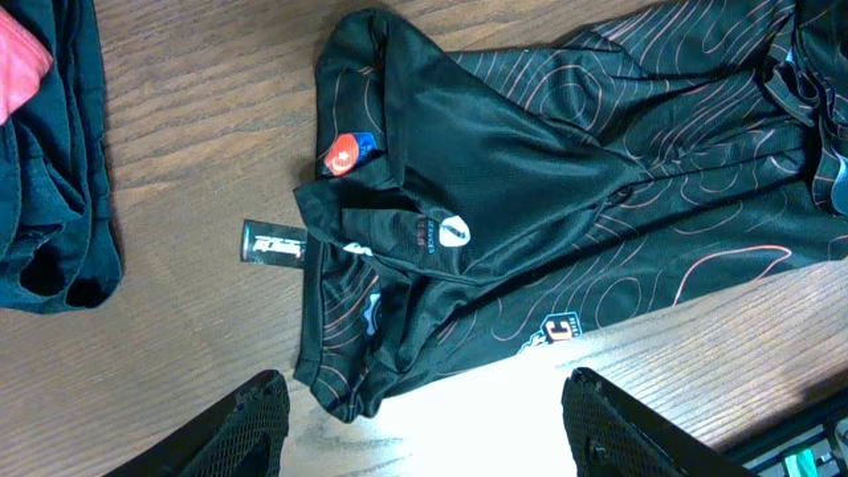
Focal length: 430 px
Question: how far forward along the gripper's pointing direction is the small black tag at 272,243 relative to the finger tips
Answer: 21.0cm

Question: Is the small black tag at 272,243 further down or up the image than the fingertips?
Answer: up

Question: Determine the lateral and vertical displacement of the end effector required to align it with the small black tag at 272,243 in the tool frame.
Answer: 11.3cm left; 6.9cm down

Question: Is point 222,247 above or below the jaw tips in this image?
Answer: above

